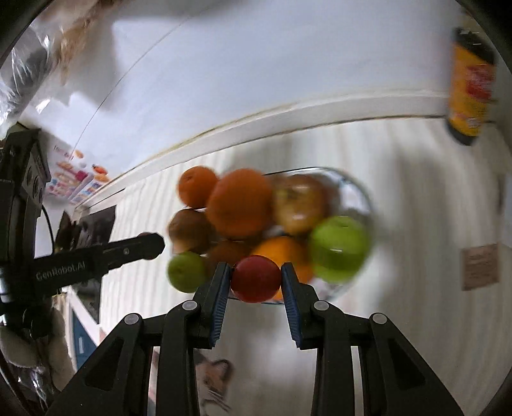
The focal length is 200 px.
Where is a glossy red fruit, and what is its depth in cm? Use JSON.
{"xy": [256, 276], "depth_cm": 10.5}
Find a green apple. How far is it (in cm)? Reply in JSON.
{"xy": [340, 243], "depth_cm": 14.4}
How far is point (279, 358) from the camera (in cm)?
18.8
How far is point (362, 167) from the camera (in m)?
0.224
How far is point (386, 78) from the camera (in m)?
0.175
